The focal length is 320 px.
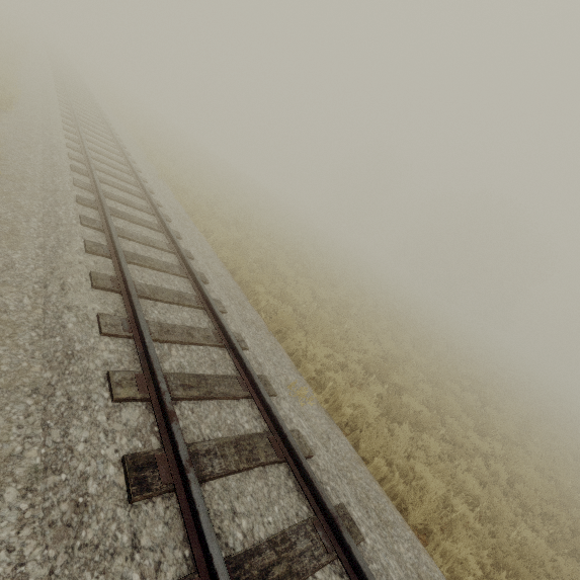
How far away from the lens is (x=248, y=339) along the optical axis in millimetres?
6401

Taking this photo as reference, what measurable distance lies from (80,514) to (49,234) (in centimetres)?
483

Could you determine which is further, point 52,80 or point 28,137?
point 52,80

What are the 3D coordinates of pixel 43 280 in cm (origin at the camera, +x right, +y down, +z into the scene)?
(-355, -14, 473)

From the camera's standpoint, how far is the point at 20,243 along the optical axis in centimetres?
514

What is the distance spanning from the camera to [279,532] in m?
3.38

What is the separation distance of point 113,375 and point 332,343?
22.3 ft

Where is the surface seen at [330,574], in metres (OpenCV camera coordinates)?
(0.41, 2.86, 3.38)

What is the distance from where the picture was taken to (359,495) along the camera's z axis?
15.7 ft

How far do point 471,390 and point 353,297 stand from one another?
6744 mm

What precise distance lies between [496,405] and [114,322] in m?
16.3

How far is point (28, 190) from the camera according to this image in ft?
21.8

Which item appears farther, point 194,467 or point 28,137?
point 28,137

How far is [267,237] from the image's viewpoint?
1692 cm

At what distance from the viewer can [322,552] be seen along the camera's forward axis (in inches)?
136

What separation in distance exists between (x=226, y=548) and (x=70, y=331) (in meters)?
3.02

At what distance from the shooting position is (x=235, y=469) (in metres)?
3.70

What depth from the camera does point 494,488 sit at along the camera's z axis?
7775mm

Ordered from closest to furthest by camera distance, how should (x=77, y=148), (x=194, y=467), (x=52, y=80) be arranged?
(x=194, y=467) → (x=77, y=148) → (x=52, y=80)

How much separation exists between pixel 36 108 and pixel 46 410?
45.7 feet

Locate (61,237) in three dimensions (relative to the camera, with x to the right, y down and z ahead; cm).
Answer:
(-401, -94, 573)

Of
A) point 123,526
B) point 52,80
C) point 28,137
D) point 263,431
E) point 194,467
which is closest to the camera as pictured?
point 123,526

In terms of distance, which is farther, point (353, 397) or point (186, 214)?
point (186, 214)
